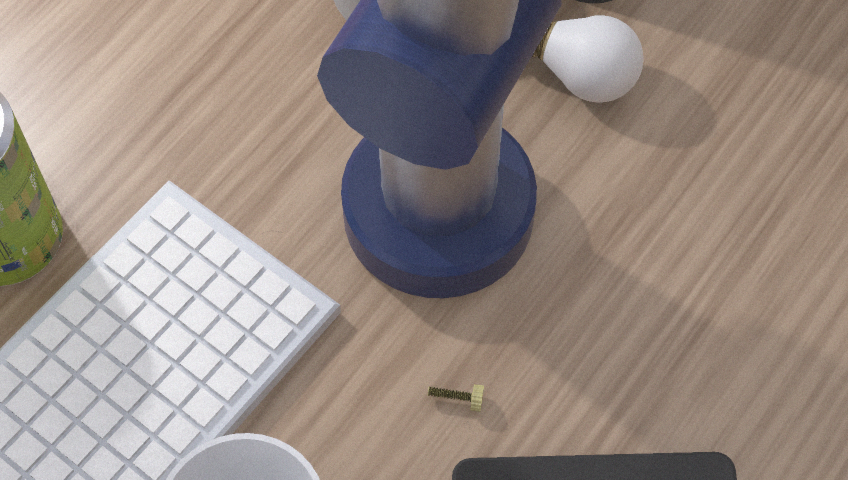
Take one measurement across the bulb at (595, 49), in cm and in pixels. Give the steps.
Physical span ≈ 4.9 cm
Edge pixels: (564, 84), (621, 21)
Span in the image = √((621 − 564)² + (84 − 21)²) = 85 px
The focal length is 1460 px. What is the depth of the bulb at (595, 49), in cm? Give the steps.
Depth = focal length × physical span ÷ span in the image = 1460 × 4.9 ÷ 85 = 84.2 cm
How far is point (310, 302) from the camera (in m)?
0.811
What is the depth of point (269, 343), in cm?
79.9
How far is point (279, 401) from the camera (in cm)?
80.2
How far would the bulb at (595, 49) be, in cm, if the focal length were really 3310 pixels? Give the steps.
Depth = focal length × physical span ÷ span in the image = 3310 × 4.9 ÷ 85 = 190.8 cm
